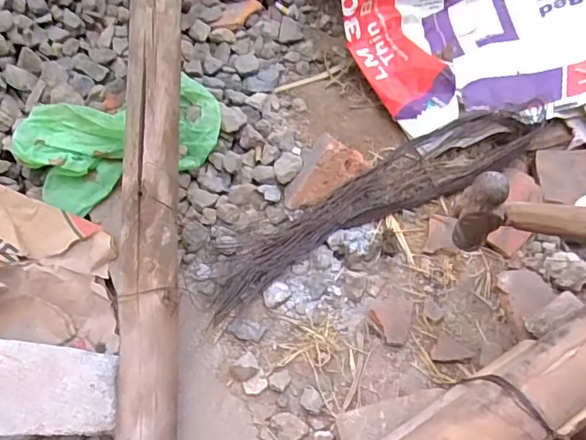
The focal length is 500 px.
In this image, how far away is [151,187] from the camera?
1.535 ft

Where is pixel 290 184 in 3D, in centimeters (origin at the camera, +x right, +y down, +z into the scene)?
(-0.3, -4.2, 59.0)

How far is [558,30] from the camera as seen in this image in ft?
2.17

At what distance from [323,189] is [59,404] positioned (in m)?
0.34

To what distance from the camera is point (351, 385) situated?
50.0 centimetres

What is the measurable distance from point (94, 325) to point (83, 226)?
0.367 ft

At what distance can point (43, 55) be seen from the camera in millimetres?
613

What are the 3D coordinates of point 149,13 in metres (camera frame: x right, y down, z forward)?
(-0.145, -0.209, 0.503)

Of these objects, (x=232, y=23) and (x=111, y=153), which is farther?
(x=232, y=23)

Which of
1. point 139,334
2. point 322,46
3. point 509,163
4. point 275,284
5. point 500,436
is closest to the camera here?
point 500,436

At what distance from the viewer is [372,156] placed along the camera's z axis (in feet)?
2.05

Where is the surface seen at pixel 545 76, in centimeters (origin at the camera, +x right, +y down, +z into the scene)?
(32.7, -18.6, 64.4)

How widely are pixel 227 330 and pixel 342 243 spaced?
158 mm

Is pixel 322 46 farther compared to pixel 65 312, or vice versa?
pixel 322 46

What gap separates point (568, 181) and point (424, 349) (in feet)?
0.92

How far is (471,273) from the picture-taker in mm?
561

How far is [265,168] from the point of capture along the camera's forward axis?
59.4cm

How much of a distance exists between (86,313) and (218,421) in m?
0.20

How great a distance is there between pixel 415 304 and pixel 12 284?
439 millimetres

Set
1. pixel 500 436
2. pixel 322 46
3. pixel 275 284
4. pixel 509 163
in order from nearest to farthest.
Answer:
pixel 500 436 < pixel 275 284 < pixel 509 163 < pixel 322 46

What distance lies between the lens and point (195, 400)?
1.600 ft

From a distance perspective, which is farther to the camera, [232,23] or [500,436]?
[232,23]

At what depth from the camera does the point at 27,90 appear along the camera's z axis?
23.82 inches
